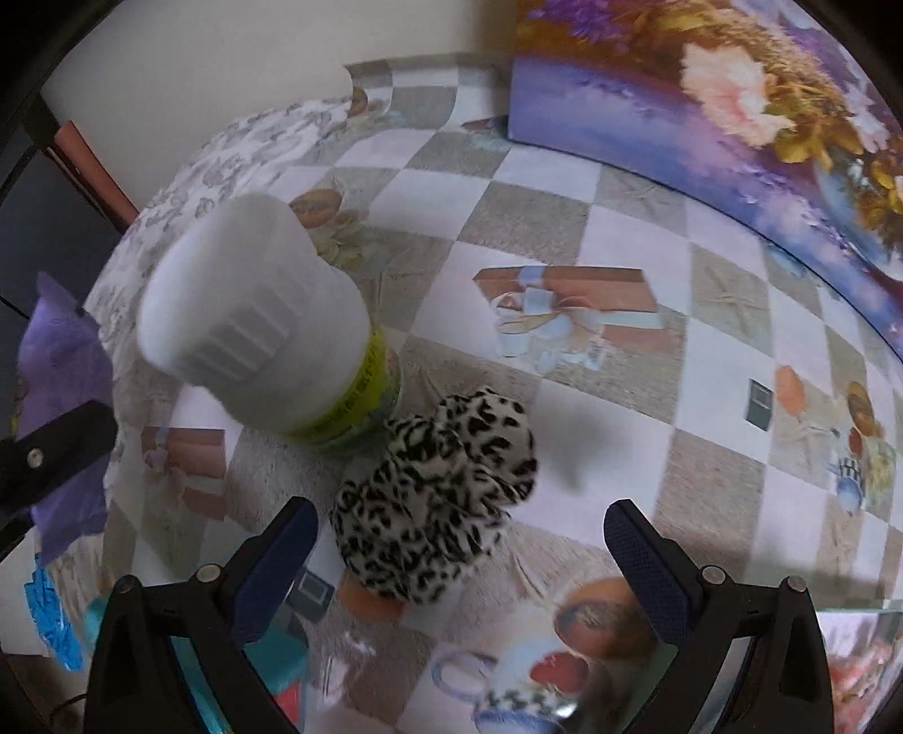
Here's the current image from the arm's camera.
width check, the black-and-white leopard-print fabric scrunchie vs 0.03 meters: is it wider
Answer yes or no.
Yes.
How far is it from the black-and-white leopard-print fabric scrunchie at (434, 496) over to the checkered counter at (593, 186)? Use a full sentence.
The segment joining the black-and-white leopard-print fabric scrunchie and the checkered counter has a length of 0.209 meters.
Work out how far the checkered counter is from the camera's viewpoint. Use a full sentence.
The scene depth at the checkered counter is 0.183 meters.
